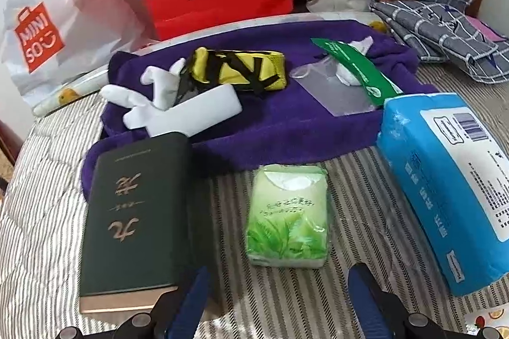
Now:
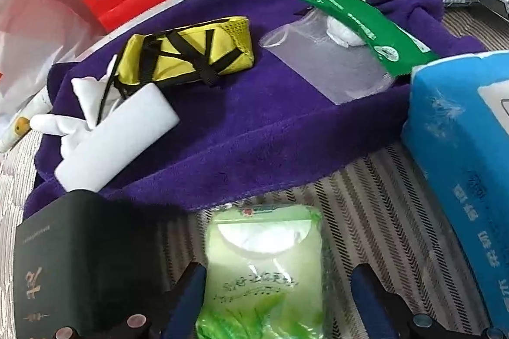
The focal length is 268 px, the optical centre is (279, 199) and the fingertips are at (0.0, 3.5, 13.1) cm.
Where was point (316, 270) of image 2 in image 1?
[323, 200]
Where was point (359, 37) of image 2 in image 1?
[357, 80]
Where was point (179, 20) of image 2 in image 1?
[232, 44]
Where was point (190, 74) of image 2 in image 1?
[244, 84]
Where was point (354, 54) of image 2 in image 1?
[352, 91]
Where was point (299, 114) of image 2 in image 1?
[318, 117]
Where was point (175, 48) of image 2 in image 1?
[234, 65]
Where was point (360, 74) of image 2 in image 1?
[355, 103]
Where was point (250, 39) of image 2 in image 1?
[284, 70]
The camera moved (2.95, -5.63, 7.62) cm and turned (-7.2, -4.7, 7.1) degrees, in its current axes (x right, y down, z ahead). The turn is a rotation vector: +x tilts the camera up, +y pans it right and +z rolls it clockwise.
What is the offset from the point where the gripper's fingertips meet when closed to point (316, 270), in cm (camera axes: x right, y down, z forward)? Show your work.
Same point in image 1: (323, 200)
Lens distortion: small
Without the rotation = (323, 200) rotated by (7.2, 4.7, -7.1) degrees = (344, 159)
Parallax in y = 159 - 270 = -111 px
Pixels from centre = 159 - 199 = -40 px
Depth = (focal length * move down - pixels from centre * move ahead) / parallax = (268 * (-5.63) - (-40) * 7.62) / (-111) = (-1508.84 - (-304.8)) / (-111) = -1204.04 / (-111) = 10.8 cm
Right of the camera = (x - centre x) * depth / focal length = (316 - 279) * 10.8 / 268 = 1.5 cm
Down from the camera = (y - centre y) * depth / focal length = (270 - 199) * 10.8 / 268 = 2.9 cm
From the fingertips = (right, down, depth) - fingertips = (1.5, 2.9, 10.8) - (0.0, 3.5, 13.1) = (1.5, -0.6, -2.3) cm
Between the fingers? maybe
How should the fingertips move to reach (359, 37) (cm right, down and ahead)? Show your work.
Same point in image 1: (357, 80)
Lens distortion: too large to triangulate
Estimated depth: about 15.6 cm
Right of the camera: about 5.6 cm
Down from the camera: about -11.3 cm
From the fingertips = (right, down, depth) - fingertips = (5.6, -11.3, 15.6) - (0.0, 3.5, 13.1) = (5.6, -14.8, 2.5) cm
Between the fingers? no
